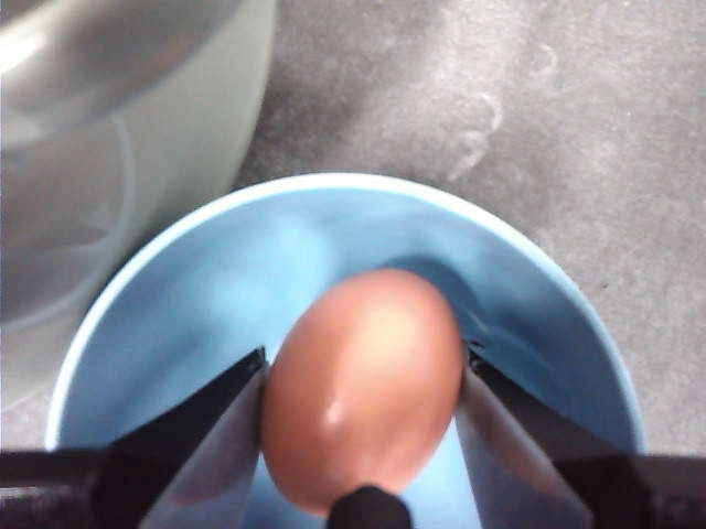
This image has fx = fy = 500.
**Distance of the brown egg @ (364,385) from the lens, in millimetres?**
Depth: 97mm.

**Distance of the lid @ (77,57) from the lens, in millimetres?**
Depth: 120mm.

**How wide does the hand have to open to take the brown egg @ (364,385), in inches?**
Something like 1.5in.

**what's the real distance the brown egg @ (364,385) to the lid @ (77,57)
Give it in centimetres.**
Approximately 10.4cm.

